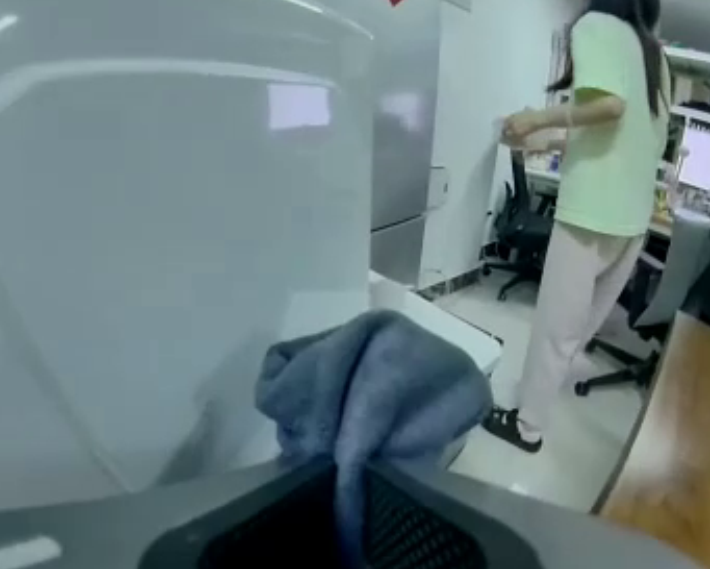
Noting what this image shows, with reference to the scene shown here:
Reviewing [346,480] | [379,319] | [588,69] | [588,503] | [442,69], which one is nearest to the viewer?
[346,480]

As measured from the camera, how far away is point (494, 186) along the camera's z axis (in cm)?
190.5

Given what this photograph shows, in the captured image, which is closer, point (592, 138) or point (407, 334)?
point (407, 334)

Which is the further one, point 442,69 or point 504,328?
point 504,328

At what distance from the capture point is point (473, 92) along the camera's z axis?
4.731ft

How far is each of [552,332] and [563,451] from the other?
1.636 ft

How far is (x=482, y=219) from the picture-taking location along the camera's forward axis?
1.95m

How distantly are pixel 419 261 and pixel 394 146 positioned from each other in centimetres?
46.3

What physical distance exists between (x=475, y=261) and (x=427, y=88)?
1.42 meters

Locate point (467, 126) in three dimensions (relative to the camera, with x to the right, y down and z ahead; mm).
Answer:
(582, -830, 1504)

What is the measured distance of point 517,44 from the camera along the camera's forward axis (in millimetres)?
1585

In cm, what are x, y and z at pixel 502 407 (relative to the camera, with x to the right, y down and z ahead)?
(60.0, 49.3, 114.8)

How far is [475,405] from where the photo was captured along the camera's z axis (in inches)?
4.14

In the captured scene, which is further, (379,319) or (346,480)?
(379,319)

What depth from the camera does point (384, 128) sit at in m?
0.81

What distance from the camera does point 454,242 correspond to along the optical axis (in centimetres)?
181.5

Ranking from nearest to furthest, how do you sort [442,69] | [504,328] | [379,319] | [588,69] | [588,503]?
[379,319]
[588,69]
[588,503]
[442,69]
[504,328]

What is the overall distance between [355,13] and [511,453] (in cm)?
138.7

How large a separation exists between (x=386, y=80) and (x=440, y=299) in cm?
138.2

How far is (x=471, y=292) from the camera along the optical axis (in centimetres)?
196.3

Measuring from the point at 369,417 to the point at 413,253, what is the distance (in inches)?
41.86

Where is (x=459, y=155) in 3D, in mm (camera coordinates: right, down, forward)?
(540, -677, 1541)

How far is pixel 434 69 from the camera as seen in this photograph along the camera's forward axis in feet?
2.82
